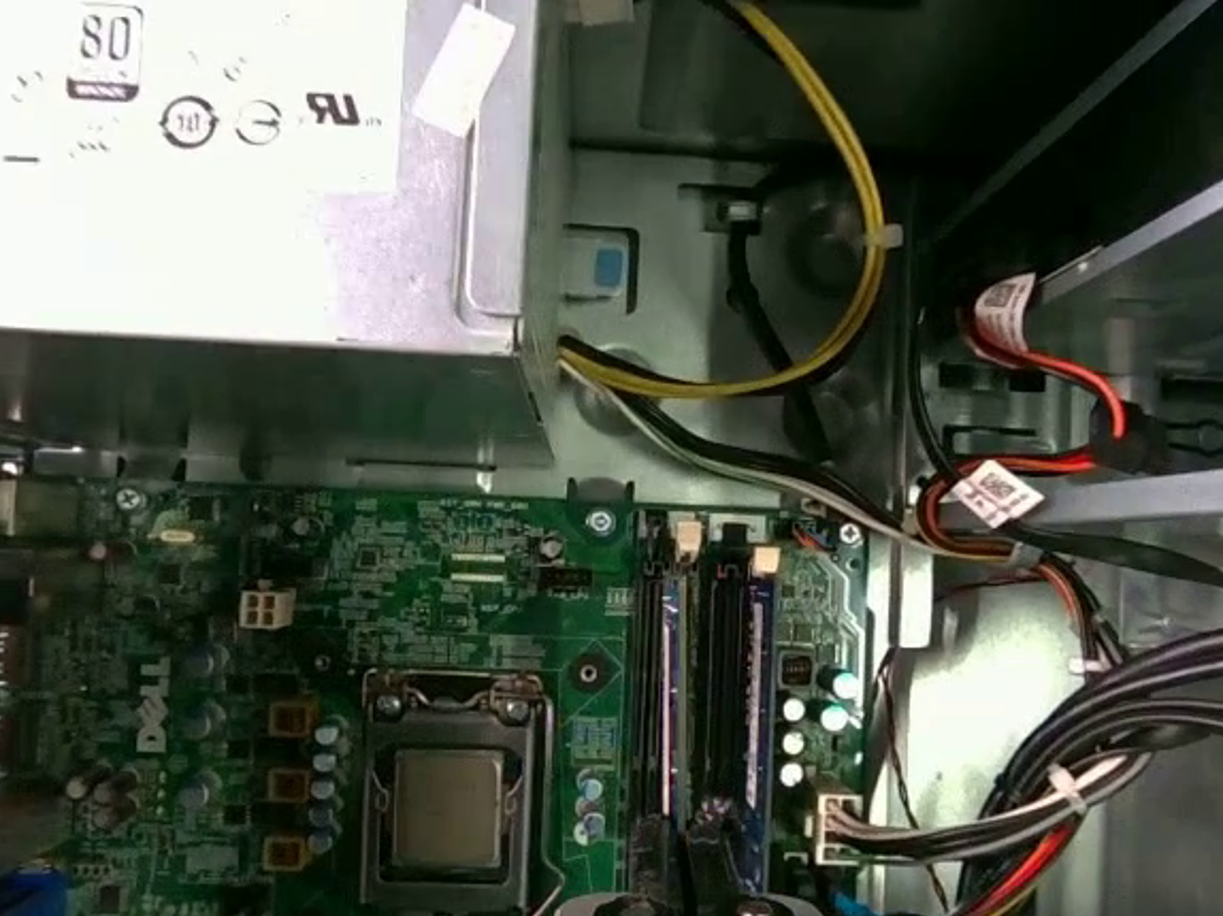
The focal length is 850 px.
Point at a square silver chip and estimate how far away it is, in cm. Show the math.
Position in the image: (448, 789)
Opposite edges: (448, 750), (448, 870)
Size in the image = 870 - 750 = 120 px
Physical size ≈ 3.3 cm
Distance from the camera = focal length * physical size / size in the image = 850 * 3.3 / 120 = 23.4 cm
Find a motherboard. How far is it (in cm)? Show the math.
Position in the image: (335, 723)
Opposite edges: (7, 751), (859, 751)
Size in the image = 859 - 7 = 852 px
Physical size ≈ 23.9 cm
Distance from the camera = focal length * physical size / size in the image = 850 * 23.9 / 852 = 23.8 cm
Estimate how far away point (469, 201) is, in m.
0.102
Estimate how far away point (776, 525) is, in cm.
24.5
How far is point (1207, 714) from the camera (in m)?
0.179
